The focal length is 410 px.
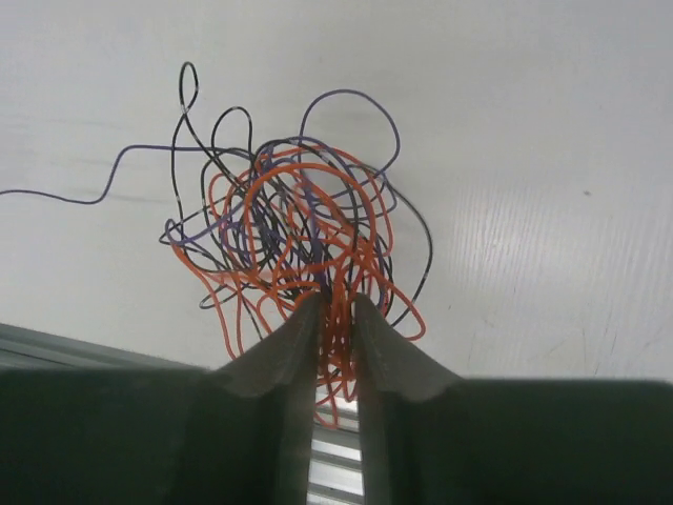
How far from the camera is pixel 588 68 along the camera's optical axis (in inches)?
10.52

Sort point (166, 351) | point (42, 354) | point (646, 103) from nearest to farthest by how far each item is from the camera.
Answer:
point (646, 103) → point (166, 351) → point (42, 354)

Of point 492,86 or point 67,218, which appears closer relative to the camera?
point 492,86

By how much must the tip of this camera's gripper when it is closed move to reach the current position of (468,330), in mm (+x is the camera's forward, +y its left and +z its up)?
(151, -97, -36)

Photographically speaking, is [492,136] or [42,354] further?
[42,354]

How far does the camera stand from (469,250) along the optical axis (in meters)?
0.29

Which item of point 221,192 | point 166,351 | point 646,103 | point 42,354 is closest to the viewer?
point 646,103

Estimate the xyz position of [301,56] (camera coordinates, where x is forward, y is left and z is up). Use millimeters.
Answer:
(304, 27, 150)

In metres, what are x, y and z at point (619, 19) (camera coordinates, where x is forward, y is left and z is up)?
(0.261, -0.181, 0.153)

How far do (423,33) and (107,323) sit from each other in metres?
0.35

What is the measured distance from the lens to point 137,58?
331mm

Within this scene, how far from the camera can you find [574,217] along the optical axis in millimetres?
279

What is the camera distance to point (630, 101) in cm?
26.5

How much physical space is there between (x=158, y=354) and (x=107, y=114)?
208 millimetres

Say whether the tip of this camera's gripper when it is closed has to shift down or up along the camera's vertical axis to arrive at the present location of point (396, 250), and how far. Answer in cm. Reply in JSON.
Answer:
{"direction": "up", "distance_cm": 2.3}

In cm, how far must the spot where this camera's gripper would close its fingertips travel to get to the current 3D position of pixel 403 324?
17.2

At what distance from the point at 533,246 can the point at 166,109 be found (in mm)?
301

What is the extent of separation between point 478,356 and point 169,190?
27.6cm

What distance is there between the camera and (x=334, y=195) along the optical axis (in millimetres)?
299

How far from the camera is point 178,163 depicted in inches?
13.11

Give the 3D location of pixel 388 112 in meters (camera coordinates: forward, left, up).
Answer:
(0.296, -0.037, 0.105)

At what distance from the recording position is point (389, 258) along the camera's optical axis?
0.30 metres

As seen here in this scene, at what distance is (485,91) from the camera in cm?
28.1

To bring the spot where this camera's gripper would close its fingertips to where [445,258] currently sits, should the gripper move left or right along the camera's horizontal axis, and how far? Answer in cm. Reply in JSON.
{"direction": "right", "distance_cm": 8.0}

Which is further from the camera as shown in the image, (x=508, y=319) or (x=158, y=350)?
(x=158, y=350)

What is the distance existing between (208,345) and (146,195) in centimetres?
13.6

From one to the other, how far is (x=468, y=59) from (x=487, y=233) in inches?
4.75
